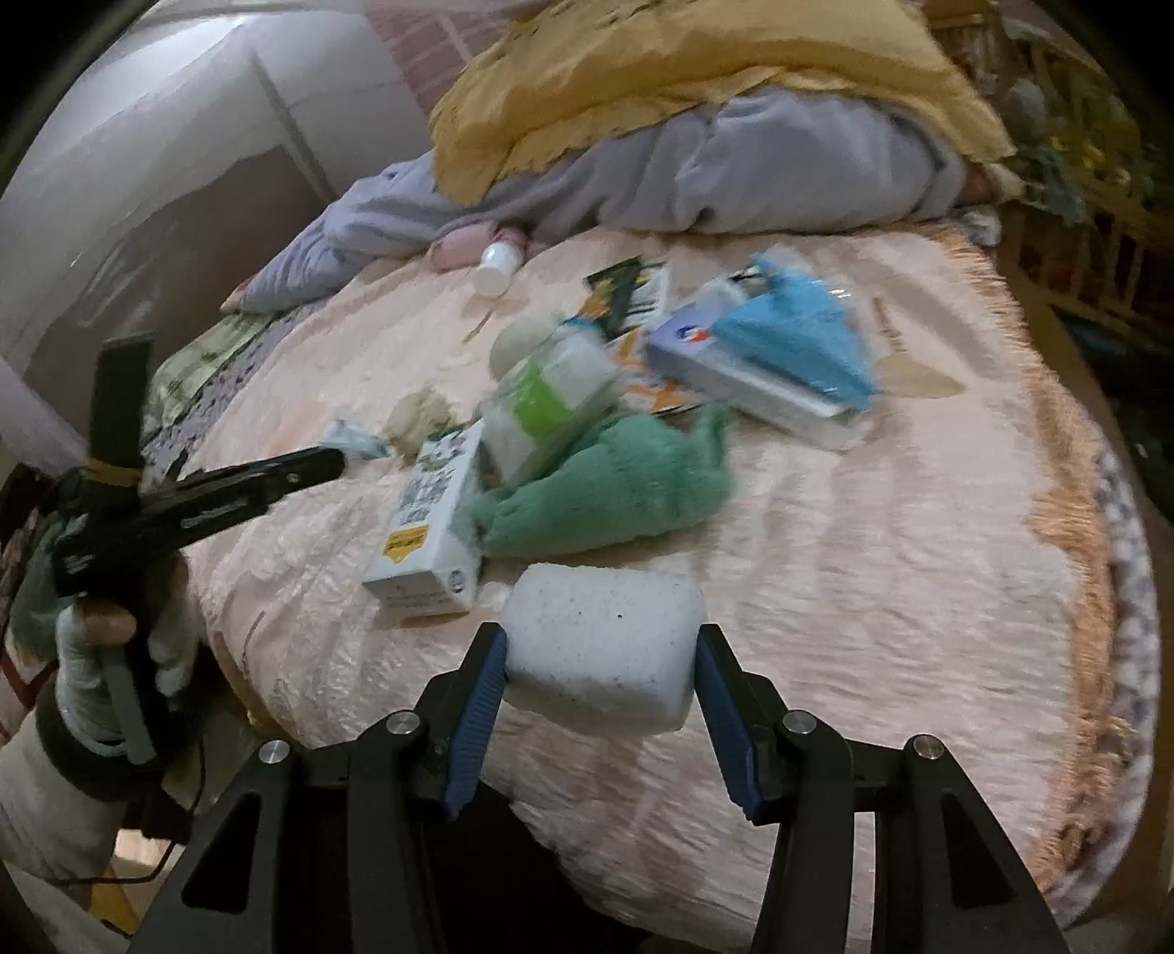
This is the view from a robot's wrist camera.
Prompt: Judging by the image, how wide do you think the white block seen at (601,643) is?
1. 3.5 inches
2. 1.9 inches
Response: 2.

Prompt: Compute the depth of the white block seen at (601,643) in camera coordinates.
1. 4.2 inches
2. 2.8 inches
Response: 1.

